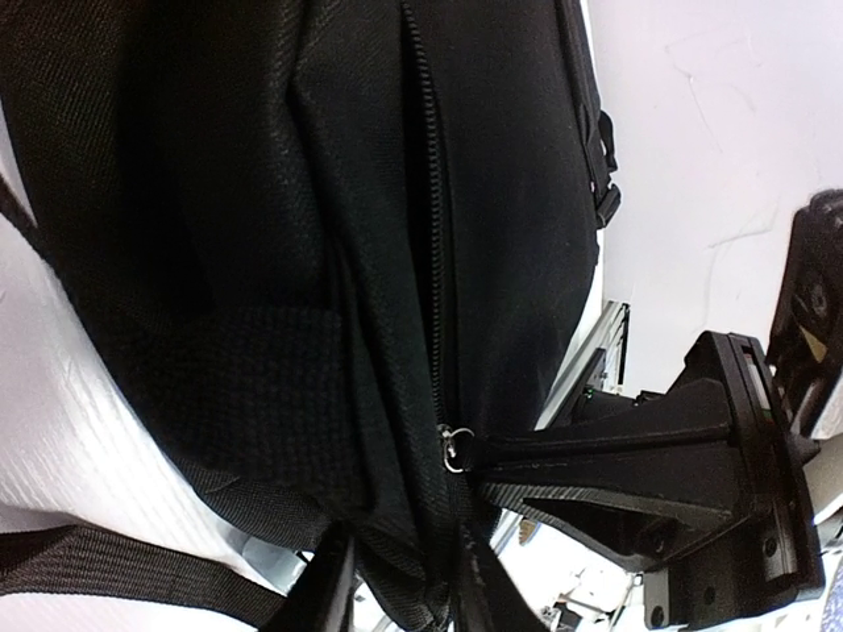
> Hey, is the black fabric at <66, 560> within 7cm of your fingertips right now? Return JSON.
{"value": false}
